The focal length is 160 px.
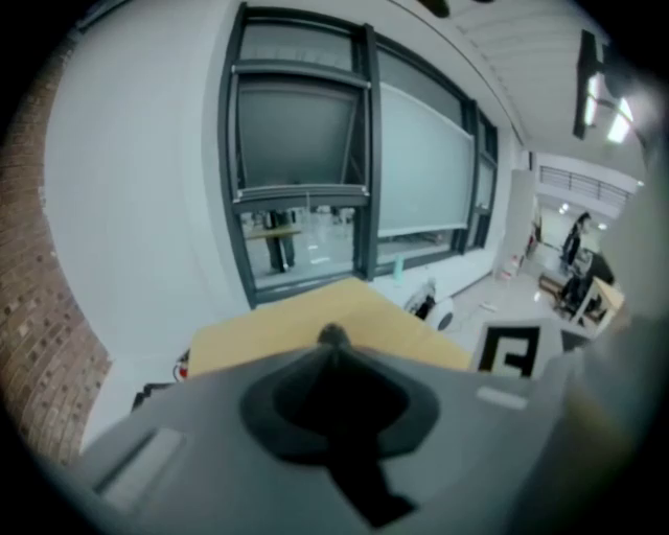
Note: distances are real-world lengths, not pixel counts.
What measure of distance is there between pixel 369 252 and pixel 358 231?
0.20 m

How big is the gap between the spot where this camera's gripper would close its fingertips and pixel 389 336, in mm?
308

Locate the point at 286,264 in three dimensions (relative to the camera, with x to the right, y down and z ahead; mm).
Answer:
(-673, -33, 2103)

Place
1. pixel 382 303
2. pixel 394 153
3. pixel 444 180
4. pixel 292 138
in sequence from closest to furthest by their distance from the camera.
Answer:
pixel 382 303, pixel 292 138, pixel 394 153, pixel 444 180

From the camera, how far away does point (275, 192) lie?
78.6 centimetres

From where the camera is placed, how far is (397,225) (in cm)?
131.0

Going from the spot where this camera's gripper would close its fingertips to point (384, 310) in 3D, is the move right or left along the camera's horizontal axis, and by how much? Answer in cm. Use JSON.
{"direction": "right", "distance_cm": 13.8}

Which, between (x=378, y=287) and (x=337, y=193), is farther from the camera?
(x=378, y=287)

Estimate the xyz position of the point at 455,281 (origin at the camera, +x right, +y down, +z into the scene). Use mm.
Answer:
(1282, 155, 1465)

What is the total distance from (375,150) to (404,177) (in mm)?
427

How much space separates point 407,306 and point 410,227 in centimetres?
73.4

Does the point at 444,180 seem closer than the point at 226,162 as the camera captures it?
No

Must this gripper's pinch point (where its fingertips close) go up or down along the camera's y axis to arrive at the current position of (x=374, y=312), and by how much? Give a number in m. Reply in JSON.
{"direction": "down", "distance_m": 0.083}

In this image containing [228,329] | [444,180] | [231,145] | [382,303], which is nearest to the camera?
[228,329]

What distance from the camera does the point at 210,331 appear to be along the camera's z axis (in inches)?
13.71

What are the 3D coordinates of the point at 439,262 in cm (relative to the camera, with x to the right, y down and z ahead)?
(122.2, -5.3, 167.6)

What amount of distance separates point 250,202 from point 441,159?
69.73 inches

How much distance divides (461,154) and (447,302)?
1.74 m

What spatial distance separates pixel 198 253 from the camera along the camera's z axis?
505mm

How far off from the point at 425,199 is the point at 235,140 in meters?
1.57

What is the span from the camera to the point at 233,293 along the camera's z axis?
2.202ft

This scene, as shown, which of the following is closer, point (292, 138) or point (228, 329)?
point (228, 329)

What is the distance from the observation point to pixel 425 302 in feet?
3.70

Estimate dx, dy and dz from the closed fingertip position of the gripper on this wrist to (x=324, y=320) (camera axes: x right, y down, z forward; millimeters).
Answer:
(-40, 95, 317)

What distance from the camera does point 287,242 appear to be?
6.465ft

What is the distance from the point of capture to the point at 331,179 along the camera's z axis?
3.692 ft

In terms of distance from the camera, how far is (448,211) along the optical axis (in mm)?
1541
